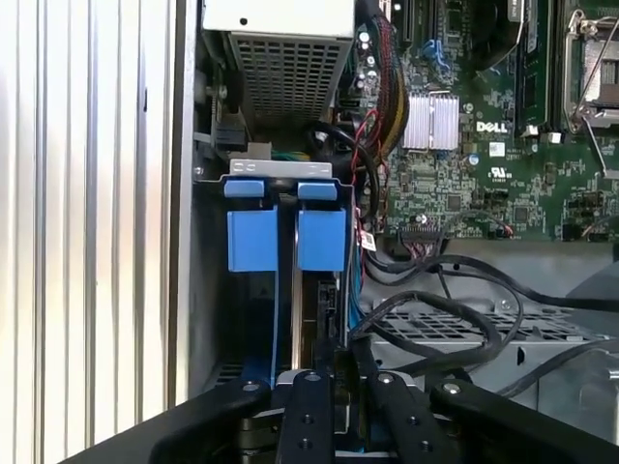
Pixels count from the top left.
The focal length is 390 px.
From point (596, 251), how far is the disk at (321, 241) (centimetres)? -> About 29.6 cm apart.
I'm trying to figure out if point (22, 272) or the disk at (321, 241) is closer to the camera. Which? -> The disk at (321, 241), by the look of it.
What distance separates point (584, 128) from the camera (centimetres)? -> Close to 31.3 cm.
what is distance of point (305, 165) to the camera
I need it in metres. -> It's about 0.167 m away.
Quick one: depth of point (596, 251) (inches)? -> Estimated at 13.0 in.
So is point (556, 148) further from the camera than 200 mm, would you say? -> yep
